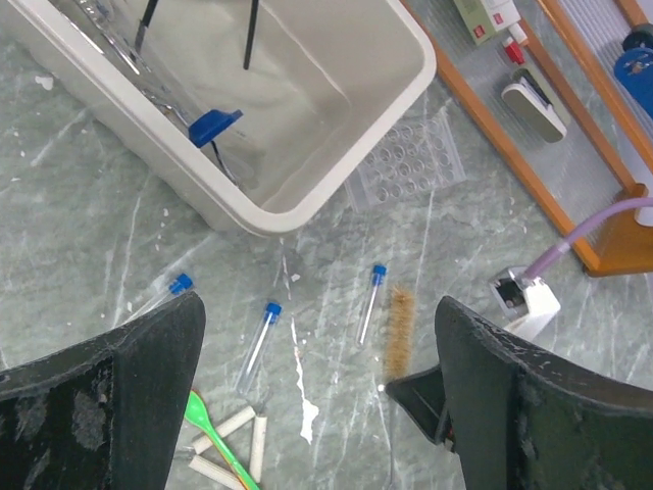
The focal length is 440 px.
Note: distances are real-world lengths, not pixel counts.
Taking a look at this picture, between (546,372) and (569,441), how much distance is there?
21 mm

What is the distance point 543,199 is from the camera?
56.4cm

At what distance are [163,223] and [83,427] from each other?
1.033ft

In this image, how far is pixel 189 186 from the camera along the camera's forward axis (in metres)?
0.339

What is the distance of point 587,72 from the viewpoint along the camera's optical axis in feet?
1.377

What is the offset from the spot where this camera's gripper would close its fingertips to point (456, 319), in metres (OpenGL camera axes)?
(0.038, -0.002, 0.029)

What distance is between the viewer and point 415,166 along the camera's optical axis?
49.2cm

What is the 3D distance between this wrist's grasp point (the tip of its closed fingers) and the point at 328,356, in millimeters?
285

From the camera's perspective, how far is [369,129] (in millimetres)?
302

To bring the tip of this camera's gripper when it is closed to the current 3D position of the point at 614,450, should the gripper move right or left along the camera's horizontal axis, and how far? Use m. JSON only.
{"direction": "right", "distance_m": 0.038}

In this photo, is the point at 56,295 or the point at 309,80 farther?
the point at 309,80

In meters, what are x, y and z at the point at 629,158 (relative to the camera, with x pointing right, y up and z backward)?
(0.463, 0.132, -0.657)

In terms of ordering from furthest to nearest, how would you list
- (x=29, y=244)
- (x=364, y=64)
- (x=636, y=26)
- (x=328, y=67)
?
(x=636, y=26)
(x=328, y=67)
(x=364, y=64)
(x=29, y=244)

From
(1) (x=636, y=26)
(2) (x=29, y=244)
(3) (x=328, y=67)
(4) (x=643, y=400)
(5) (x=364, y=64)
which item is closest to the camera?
(4) (x=643, y=400)

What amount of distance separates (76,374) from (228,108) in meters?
0.369

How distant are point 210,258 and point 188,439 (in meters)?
0.149

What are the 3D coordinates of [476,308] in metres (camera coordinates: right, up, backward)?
(0.177, -0.075, -0.511)

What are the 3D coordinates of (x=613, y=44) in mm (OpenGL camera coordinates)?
(299, 209, -447)

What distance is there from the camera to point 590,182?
63.9 centimetres

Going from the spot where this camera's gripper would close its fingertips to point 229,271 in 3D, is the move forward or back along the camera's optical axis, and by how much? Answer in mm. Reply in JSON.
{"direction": "forward", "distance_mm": 243}

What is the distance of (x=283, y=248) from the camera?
418 millimetres

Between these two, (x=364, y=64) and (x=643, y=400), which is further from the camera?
(x=364, y=64)

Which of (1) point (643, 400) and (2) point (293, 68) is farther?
(2) point (293, 68)

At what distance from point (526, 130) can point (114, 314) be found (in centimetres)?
54.4

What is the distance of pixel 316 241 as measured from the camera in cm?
43.5

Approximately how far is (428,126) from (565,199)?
0.828 feet

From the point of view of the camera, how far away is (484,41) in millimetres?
545
